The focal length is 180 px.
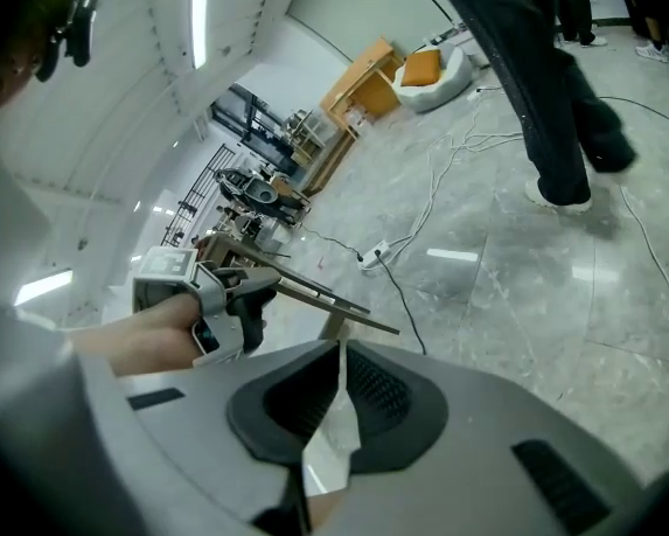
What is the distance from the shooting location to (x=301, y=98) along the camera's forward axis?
288.9 centimetres

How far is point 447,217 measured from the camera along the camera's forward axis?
2.399 ft

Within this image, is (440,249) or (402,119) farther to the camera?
(402,119)

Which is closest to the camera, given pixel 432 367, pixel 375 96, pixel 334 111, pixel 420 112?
pixel 432 367

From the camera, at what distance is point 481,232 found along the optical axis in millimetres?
569

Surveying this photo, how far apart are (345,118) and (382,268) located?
2.968 meters

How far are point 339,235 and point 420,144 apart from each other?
3.459ft

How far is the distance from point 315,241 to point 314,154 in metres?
3.444

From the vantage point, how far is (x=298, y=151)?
4063 mm

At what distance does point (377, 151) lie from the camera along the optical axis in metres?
1.759

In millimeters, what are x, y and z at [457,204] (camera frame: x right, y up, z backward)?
(594, 301, -709)

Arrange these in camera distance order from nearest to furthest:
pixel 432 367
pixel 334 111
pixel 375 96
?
pixel 432 367 < pixel 375 96 < pixel 334 111

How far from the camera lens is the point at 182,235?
5468mm

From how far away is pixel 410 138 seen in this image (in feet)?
4.332

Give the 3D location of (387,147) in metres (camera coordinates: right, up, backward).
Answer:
(0.557, 1.296, -1.603)

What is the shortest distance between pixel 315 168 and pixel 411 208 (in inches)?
107.71

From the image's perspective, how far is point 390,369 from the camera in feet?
0.234

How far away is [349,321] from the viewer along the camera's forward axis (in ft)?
3.157

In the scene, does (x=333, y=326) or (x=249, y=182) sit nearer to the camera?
(x=333, y=326)

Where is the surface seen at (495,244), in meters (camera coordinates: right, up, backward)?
(0.604, 0.078, -0.510)

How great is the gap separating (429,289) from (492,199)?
495mm

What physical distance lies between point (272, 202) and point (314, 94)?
2.659m

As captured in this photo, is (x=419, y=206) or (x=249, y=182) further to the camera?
(x=249, y=182)
